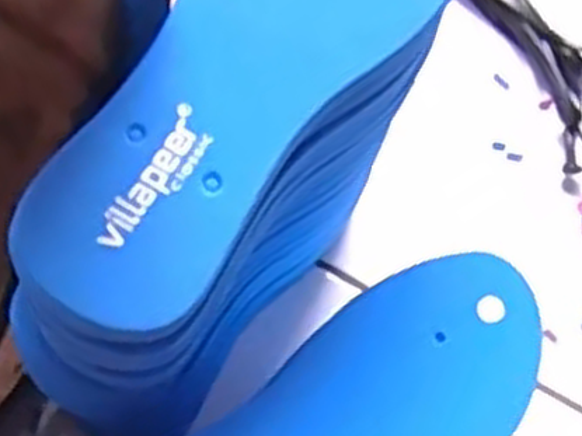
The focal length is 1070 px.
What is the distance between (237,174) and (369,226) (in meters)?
0.31

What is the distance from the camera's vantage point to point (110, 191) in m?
0.38

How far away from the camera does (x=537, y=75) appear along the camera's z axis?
73.7 cm

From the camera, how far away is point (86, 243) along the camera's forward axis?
37.0 centimetres

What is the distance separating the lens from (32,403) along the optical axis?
631 millimetres

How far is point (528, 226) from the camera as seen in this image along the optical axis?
70.1 cm

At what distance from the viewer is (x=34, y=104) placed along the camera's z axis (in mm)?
431

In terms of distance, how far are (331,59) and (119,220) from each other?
10.2cm

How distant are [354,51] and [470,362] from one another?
165 mm

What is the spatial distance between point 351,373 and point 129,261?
5.89 inches

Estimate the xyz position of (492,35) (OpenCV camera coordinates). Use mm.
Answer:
(139, -126, 745)

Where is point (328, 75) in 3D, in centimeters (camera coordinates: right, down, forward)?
(1.4, -5.4, 40.3)

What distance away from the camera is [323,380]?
479 millimetres

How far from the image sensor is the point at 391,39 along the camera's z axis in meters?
0.41

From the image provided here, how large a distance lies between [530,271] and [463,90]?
0.431 ft

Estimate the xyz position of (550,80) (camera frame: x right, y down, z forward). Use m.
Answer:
(0.175, -0.093, 0.735)

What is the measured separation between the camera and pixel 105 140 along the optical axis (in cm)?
38.5
